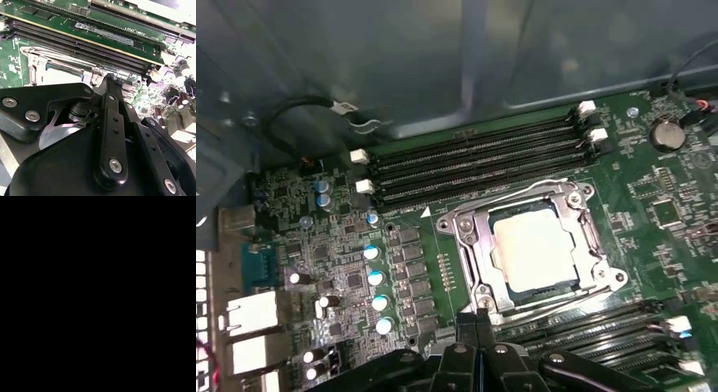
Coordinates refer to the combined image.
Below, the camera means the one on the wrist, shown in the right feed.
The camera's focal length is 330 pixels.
- Give me the direct distance from the point at 527,229 to the cpu cover near 472,244. (in m) Leave out the unit.
= 0.034
- what is distance of the cpu cover near 472,244 to the camera
(in m) Leave out the unit.
= 0.192
- Find the distance between the point at 527,229 and the camera. (in m) Leave out the unit.
= 0.191
- Give the depth of the point at 445,247 relative to the camera. (in m) Leave out the unit.
= 0.195
